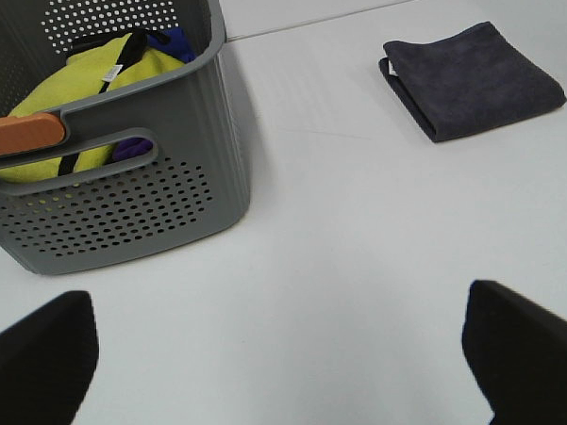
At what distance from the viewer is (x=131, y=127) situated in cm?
31.3

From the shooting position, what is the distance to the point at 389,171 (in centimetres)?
47.2

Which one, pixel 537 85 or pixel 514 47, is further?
pixel 514 47

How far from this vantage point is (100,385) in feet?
1.21

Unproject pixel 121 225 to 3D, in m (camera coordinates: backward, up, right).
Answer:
(-0.391, -0.011, -0.136)

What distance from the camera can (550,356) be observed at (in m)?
0.09

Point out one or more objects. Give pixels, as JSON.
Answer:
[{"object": "yellow cloth", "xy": [90, 93]}]

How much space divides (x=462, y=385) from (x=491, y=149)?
0.813ft

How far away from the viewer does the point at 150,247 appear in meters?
0.42

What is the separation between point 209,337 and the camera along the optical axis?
0.38 metres

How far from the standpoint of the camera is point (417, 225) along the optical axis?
1.404 ft

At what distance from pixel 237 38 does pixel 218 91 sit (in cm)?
37.6

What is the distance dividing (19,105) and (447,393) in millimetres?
472

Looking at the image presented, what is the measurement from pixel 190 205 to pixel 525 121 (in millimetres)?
361

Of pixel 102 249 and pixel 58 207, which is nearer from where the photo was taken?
pixel 58 207

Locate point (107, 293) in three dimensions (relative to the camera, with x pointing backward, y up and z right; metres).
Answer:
(-0.420, -0.072, -0.158)

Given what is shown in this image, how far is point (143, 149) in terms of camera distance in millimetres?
397

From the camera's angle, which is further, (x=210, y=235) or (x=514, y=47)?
(x=514, y=47)
